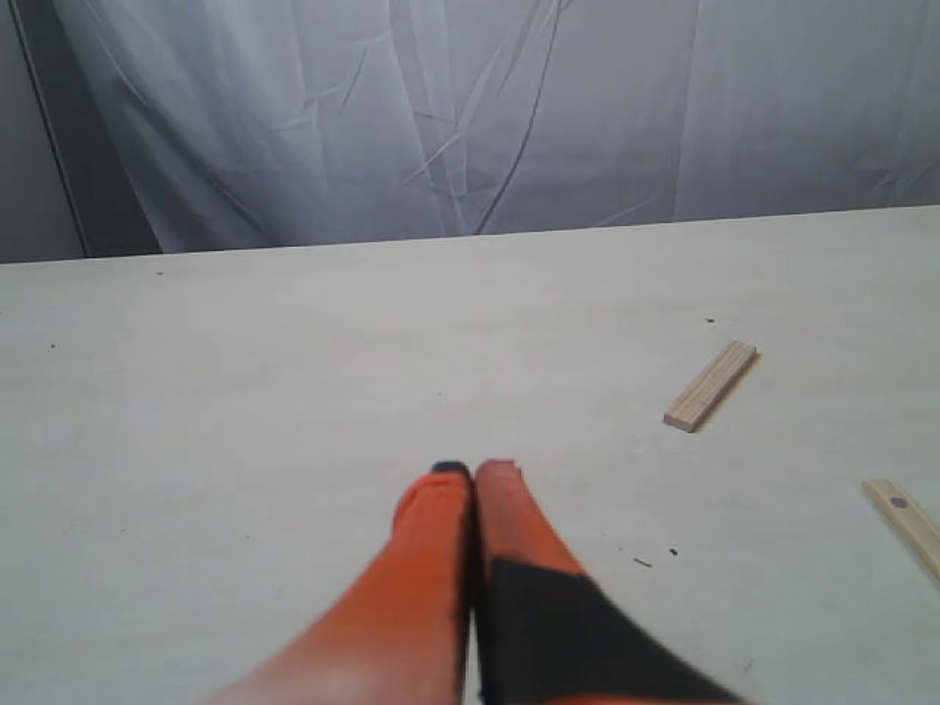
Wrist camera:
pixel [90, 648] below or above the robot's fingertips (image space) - below
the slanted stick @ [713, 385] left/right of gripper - right
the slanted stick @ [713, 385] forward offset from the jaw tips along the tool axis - 33.2 cm
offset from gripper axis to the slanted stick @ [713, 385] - 16.0 cm right; 13.7 cm down
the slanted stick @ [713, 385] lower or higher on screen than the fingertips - higher
